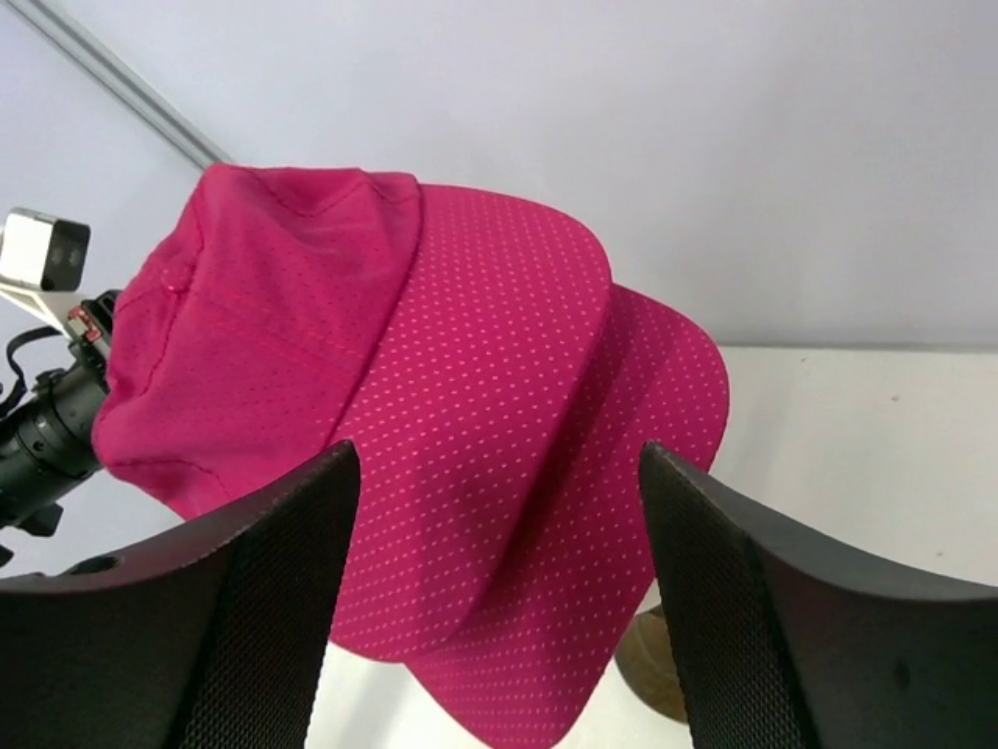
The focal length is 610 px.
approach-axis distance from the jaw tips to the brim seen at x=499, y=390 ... 3.3 centimeters
